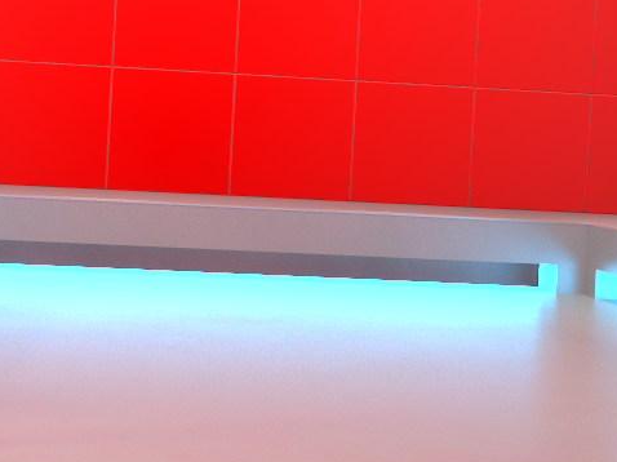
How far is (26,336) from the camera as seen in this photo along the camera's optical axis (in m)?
2.57

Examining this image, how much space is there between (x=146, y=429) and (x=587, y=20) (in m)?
3.52

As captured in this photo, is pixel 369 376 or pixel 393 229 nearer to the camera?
pixel 369 376

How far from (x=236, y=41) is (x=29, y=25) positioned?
0.84 meters

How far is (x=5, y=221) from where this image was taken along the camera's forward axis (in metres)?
3.79

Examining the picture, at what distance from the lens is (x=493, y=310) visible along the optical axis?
3.49 m

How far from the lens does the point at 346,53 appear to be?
4.69 meters

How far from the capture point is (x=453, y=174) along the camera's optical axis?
15.7ft

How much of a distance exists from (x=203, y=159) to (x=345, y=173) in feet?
1.93

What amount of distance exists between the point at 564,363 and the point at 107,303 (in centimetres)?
124

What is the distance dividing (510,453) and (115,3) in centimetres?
322

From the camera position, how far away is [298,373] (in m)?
2.34

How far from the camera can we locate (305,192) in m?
4.71

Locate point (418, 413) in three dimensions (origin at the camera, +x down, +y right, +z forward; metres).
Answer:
(0.32, 0.19, 2.04)

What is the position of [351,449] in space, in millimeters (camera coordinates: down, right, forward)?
(330, 65, 1770)

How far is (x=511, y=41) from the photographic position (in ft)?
15.6

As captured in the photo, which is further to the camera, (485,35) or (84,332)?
(485,35)

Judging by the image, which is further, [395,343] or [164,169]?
[164,169]

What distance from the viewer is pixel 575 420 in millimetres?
2070

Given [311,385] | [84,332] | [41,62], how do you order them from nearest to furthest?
[311,385], [84,332], [41,62]

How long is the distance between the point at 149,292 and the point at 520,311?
1.12m

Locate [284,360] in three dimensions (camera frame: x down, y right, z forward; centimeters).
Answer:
(27, -5, 247)

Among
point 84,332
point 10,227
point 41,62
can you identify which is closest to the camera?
point 84,332
